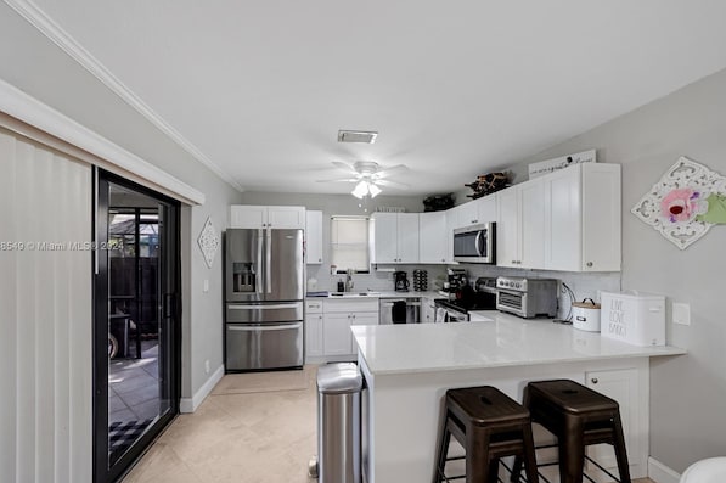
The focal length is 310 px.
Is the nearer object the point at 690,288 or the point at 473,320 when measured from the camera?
the point at 690,288

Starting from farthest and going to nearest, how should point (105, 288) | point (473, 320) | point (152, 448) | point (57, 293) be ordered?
point (473, 320)
point (152, 448)
point (105, 288)
point (57, 293)

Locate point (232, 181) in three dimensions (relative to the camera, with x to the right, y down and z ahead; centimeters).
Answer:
(-176, -80, 423)

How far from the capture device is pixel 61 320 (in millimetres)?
1479

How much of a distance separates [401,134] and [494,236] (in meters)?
1.62

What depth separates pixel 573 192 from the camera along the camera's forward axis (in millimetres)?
2369

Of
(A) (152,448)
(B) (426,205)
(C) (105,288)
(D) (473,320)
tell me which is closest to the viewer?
(C) (105,288)

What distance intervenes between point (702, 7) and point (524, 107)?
0.90 meters

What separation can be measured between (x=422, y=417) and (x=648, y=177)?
216 cm

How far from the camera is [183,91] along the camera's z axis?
76.2 inches

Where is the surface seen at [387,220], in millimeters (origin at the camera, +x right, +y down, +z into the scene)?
(372, -313, 4842)

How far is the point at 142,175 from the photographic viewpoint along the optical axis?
6.62 feet

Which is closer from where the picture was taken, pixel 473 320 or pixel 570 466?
pixel 570 466

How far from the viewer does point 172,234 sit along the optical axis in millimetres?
2906

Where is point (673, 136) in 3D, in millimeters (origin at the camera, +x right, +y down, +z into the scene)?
(1934, -651, 2010)

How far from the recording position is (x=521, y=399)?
6.43 ft

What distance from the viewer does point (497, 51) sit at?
61.9 inches

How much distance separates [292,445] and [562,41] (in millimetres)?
3099

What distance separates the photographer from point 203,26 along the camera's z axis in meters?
1.38

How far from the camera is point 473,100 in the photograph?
2.07 metres

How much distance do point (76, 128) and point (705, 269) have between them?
3.39m

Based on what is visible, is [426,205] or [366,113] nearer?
[366,113]

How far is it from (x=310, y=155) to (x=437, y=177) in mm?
1745
